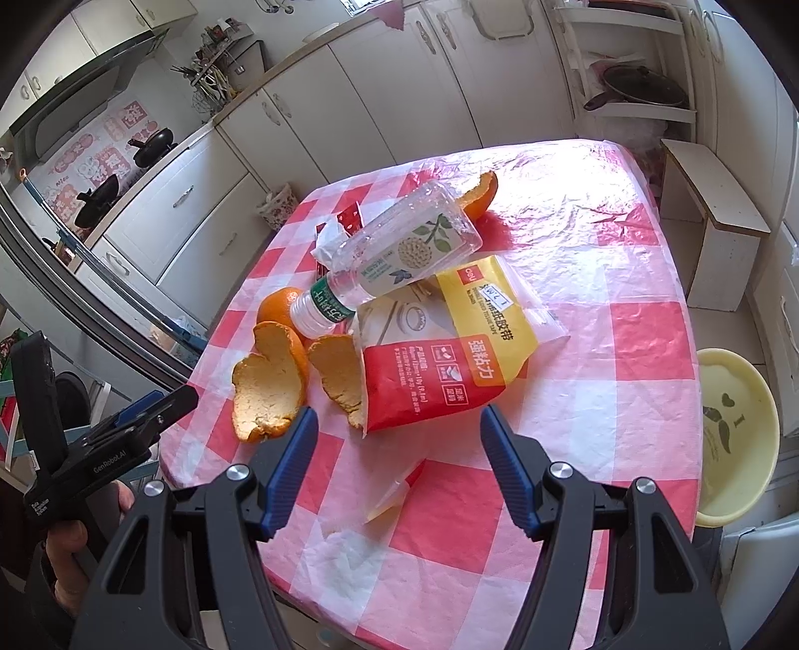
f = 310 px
> The bottle at (x=423, y=235) width? Use a full sentence.
The real width of the bottle at (x=423, y=235) is roughly 0.050 meters.
> camera to the bottle at (x=423, y=235) distance pls
Use a full sentence.
Looking through the camera, the bottle at (x=423, y=235) is about 0.199 meters away.
> How far is the packet at (x=445, y=341) from me, looking through this camera? Tell me briefly.
The depth at the packet at (x=445, y=341) is 0.176 meters.
